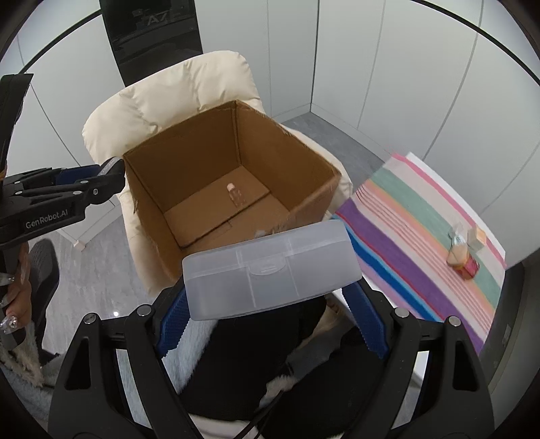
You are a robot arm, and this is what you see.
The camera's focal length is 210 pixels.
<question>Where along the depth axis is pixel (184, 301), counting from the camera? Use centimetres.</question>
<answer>8.5 centimetres</answer>
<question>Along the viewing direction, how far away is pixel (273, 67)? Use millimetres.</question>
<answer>982 millimetres</answer>
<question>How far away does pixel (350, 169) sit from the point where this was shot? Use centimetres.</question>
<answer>113.3 centimetres</answer>
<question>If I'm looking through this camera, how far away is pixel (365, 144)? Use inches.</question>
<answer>48.2 inches</answer>
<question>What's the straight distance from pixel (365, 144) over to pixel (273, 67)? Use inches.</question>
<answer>29.8 inches</answer>
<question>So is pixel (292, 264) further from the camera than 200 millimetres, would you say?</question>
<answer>No</answer>
